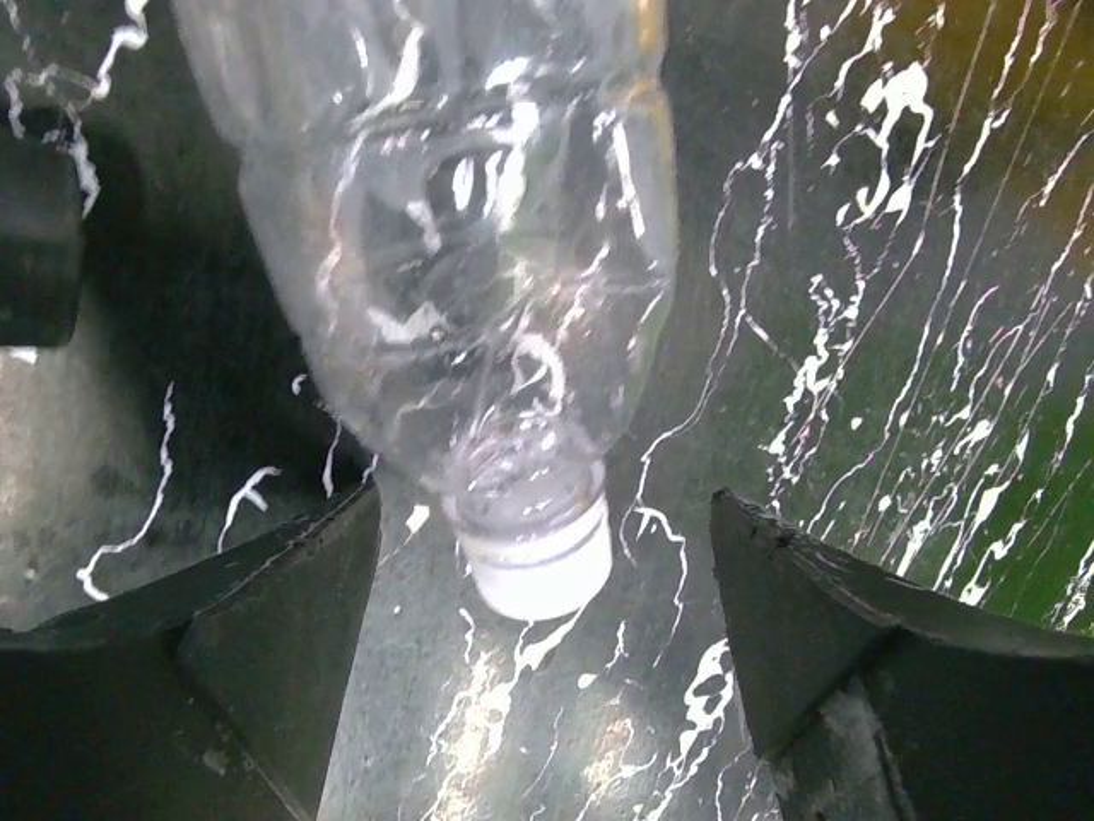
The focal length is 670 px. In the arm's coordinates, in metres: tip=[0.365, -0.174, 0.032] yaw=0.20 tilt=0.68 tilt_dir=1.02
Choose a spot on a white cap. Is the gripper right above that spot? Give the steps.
White cap: pixel (544, 577)
Going straight down, the gripper lands at: (540, 503)
Error right in the picture ≈ -0.012 m
Error up in the picture ≈ 0.000 m
Picture right, in the arm's axes = (cos(yaw), sin(yaw)) = (cos(0.20), sin(0.20)) = (0.980, 0.199)
Picture up, in the arm's axes = (-sin(yaw), cos(yaw)) = (-0.199, 0.980)
Move = error right * picture right + error up * picture up = -0.012 * (0.980, 0.199) + 0.000 * (-0.199, 0.980) = (-0.012, -0.002) m
New position = tip + move = (0.365, -0.174) + (-0.012, -0.002) = (0.353, -0.176) m
Distance to move = sqrt((-0.012)^2 + (-0.002)^2) = 0.012 m
Lined up (within 0.02 m)? 0.012 < 0.02, so yes
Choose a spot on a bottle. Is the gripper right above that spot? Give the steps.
Bottle: pixel (435, 274)
Going straight down, the gripper lands at: (540, 503)
Error right in the picture ≈ -0.033 m
Error up in the picture ≈ 0.059 m
Picture right, in the arm's axes = (cos(yaw), sin(yaw)) = (cos(0.20), sin(0.20)) = (0.980, 0.199)
Picture up, in the arm's axes = (-sin(yaw), cos(yaw)) = (-0.199, 0.980)
Move = error right * picture right + error up * picture up = -0.033 * (0.980, 0.199) + 0.059 * (-0.199, 0.980) = (-0.044, 0.051) m
New position = tip + move = (0.365, -0.174) + (-0.044, 0.051) = (0.321, -0.123) m
Distance to move = sqrt((-0.044)^2 + 0.051^2) = 0.067 m
Lined up (within 0.02 m)? 0.067 >= 0.02, so no
